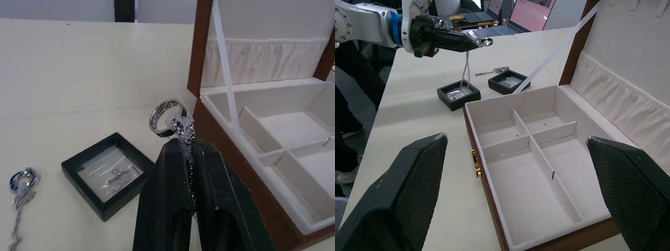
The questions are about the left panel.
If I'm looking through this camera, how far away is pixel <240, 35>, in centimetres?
25
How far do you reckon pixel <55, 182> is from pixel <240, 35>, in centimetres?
26
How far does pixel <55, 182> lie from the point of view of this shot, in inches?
8
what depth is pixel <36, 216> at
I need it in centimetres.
17
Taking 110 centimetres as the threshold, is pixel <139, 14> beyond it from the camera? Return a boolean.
false
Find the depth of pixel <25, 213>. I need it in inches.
7
